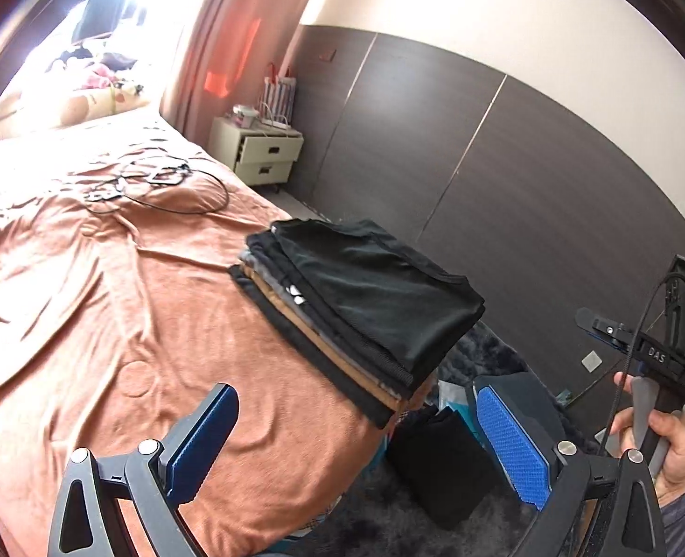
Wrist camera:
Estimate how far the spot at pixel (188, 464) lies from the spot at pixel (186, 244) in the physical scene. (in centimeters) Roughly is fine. 52 cm
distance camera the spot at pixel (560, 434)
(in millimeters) 744 mm
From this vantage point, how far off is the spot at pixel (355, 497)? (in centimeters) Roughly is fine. 59 cm
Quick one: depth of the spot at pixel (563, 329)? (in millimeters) 972 mm
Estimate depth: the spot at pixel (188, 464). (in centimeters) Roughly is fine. 6 cm
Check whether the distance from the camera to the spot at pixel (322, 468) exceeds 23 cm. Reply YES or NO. YES
